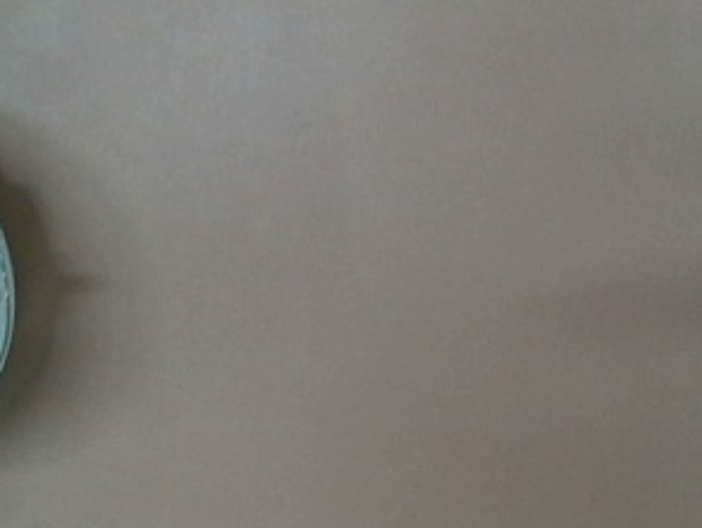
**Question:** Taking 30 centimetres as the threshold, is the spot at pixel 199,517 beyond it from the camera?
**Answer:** Yes.

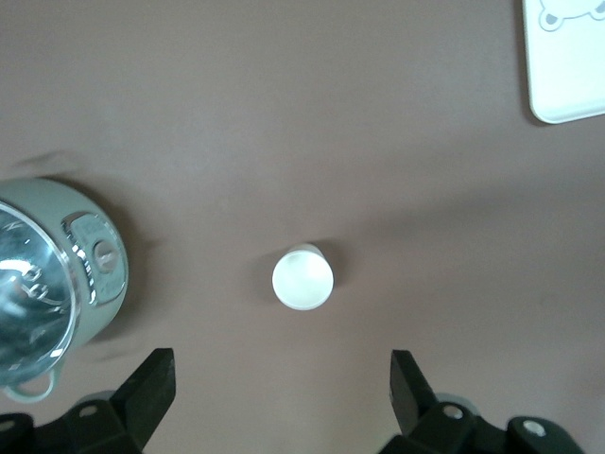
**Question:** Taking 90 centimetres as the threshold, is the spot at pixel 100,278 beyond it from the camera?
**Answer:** No.

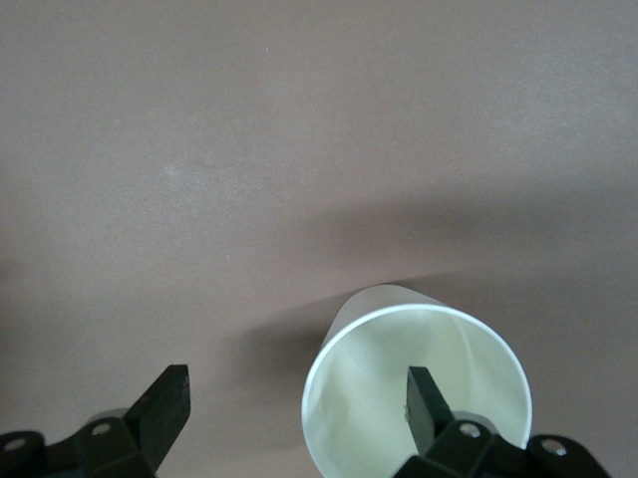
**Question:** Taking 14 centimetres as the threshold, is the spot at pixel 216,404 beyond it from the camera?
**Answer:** Yes.

